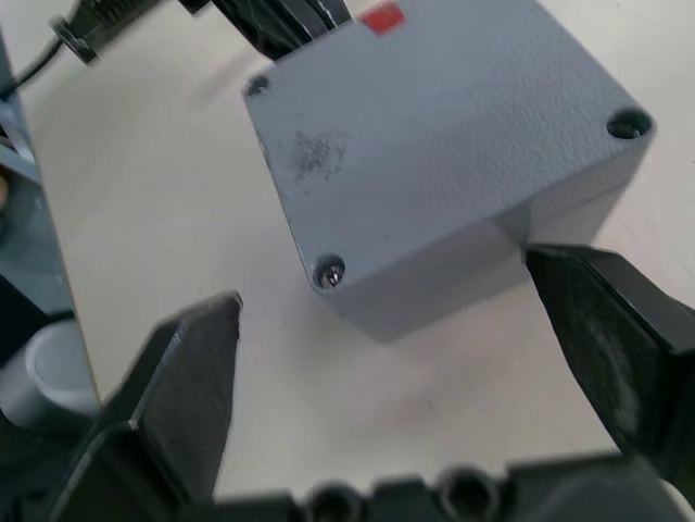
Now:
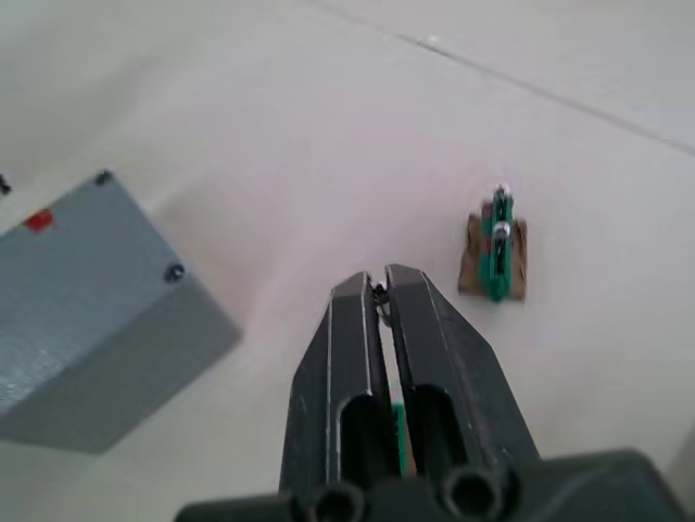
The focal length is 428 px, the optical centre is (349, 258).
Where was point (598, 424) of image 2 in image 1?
out of view
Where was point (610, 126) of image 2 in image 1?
out of view
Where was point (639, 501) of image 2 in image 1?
on the gripper
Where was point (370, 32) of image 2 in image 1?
out of view
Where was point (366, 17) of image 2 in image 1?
out of view
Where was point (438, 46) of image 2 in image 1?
out of view
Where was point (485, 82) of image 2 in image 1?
out of view
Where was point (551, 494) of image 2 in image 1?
on the gripper
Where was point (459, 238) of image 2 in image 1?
out of view
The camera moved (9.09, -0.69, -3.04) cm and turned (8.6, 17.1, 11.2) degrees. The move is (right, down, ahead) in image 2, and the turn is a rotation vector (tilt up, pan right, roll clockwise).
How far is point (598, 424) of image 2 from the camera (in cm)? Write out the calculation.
Same point in image 1: out of view, so can't triangulate
Estimated depth ≈ 13.8 cm
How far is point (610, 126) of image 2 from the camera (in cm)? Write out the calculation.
Same point in image 1: out of view, so can't triangulate
Estimated depth ≈ 20.8 cm
